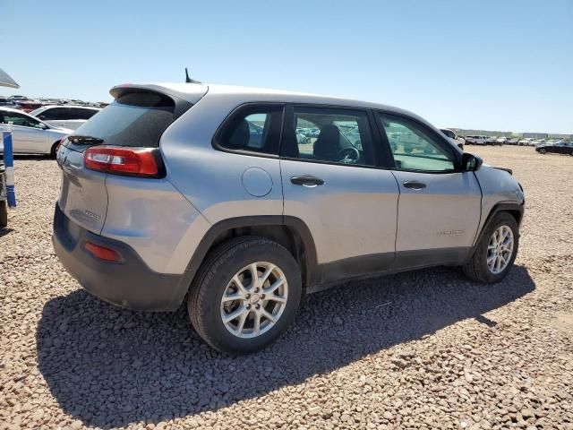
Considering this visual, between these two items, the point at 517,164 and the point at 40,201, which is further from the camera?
the point at 517,164

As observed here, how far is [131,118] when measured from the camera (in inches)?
108

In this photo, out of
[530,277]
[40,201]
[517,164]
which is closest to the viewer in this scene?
[530,277]

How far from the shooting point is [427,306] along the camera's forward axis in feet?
12.6

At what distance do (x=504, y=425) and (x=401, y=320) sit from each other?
4.07 ft

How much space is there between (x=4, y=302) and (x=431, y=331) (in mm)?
3427

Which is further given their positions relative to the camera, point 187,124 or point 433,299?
point 433,299

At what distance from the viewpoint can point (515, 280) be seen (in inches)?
181

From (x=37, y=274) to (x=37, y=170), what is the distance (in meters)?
7.77

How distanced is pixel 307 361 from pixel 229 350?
54cm

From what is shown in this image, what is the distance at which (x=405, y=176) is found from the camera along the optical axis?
3467mm

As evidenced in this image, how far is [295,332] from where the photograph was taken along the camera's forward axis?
3.25m

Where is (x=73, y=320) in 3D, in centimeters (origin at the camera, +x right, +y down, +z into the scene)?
(-160, 79, 319)

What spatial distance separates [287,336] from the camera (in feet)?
10.5

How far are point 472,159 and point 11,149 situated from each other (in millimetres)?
5335

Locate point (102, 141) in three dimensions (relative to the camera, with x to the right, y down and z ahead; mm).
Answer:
(-1169, -469, 2686)

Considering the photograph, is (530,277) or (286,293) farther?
(530,277)

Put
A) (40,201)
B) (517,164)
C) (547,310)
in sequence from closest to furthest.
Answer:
(547,310)
(40,201)
(517,164)

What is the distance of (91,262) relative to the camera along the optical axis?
2531 mm

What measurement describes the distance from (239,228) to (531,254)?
4.50 m

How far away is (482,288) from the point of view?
435cm

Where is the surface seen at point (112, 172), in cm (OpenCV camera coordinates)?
(-101, -25, 246)

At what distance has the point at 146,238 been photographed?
2.43 m
